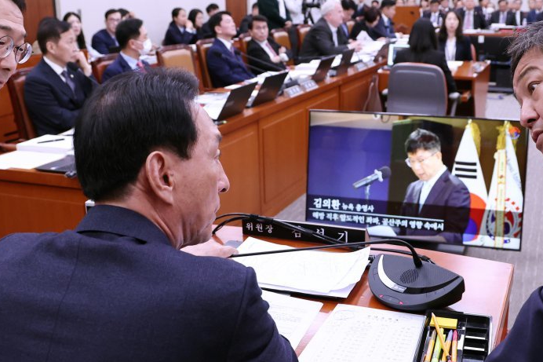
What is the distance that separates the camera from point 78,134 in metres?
1.02

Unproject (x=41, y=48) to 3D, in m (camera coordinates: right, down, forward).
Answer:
(-1.32, -0.76, 3.75)

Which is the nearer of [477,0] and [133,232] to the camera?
[133,232]

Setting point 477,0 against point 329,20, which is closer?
point 329,20

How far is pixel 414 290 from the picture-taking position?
1306 millimetres

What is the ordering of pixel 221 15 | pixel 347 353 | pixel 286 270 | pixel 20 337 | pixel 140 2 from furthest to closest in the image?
pixel 140 2 → pixel 221 15 → pixel 286 270 → pixel 347 353 → pixel 20 337

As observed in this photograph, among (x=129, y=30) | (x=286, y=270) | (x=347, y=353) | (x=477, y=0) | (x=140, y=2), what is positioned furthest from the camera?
(x=477, y=0)

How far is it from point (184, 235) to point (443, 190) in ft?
4.02

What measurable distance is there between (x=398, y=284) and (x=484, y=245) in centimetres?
83

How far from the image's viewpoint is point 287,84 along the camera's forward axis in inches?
174

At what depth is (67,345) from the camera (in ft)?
2.94

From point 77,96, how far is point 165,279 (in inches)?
126

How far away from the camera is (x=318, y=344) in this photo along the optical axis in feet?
3.90

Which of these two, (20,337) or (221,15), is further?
(221,15)

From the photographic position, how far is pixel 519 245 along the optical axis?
2010 mm

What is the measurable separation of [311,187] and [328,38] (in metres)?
4.50

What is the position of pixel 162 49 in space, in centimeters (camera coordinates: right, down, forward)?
(-93, -113, 553)

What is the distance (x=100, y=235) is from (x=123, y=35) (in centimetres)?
366

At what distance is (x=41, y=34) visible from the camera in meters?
3.72

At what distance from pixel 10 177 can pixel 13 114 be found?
64.8 inches

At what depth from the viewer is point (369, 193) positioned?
83.6 inches

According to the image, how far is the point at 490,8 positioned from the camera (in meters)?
14.0

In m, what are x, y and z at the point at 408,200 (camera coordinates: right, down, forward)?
(0.45, 0.06, 2.08)
